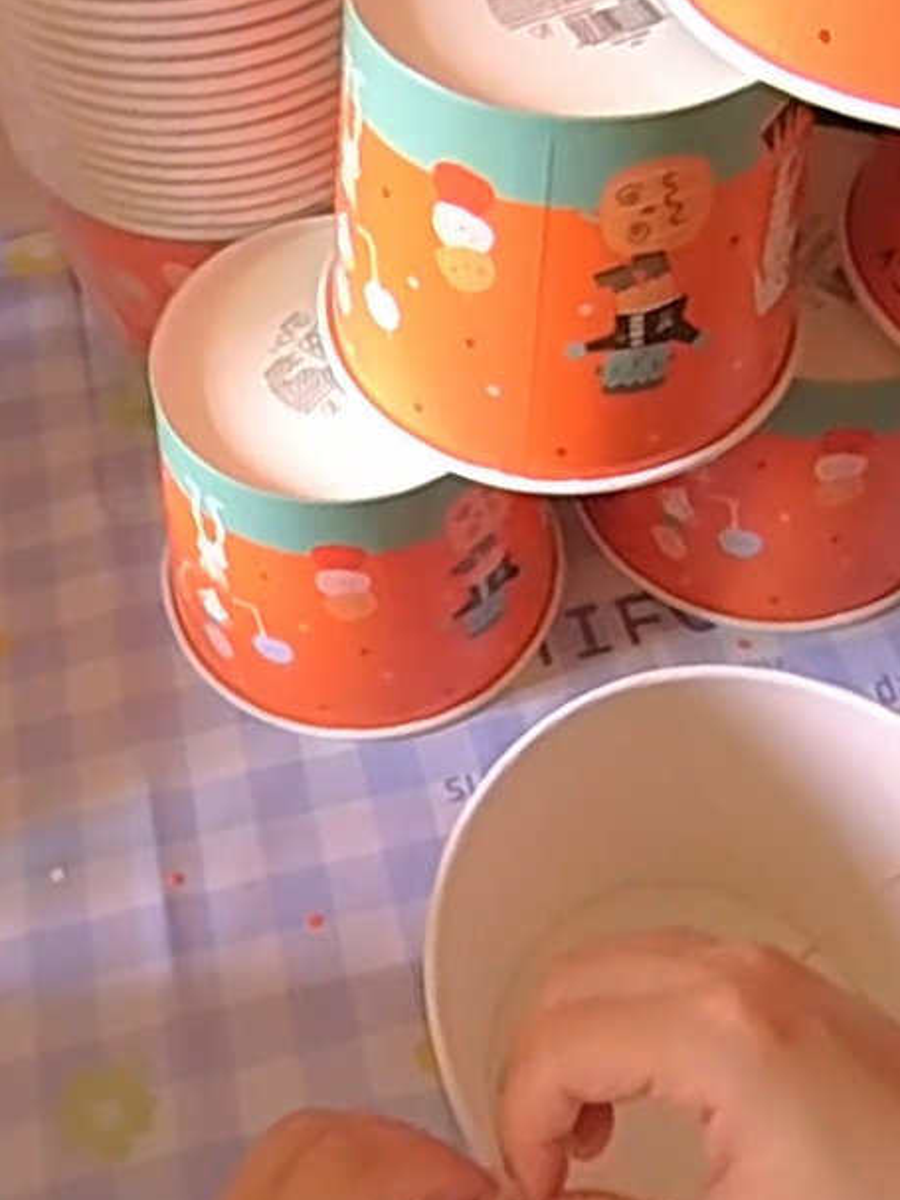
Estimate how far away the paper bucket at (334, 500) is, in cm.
51.5
